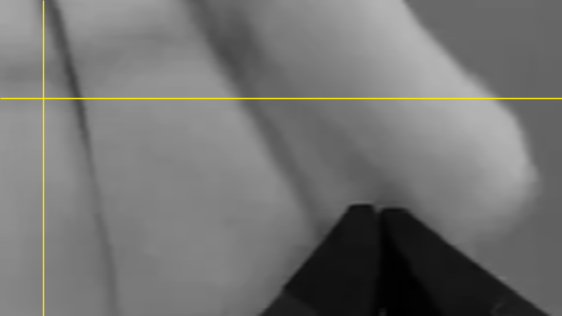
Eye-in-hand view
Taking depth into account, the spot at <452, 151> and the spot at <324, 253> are 4 centimeters apart.
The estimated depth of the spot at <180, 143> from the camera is 13 centimeters.
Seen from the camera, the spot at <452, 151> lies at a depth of 11 centimeters.
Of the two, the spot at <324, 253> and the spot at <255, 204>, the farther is the spot at <255, 204>.
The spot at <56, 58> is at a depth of 14 centimeters.
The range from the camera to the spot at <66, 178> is 13 centimeters.
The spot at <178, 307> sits 13 centimeters from the camera.
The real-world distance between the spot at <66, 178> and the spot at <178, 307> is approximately 3 centimeters.
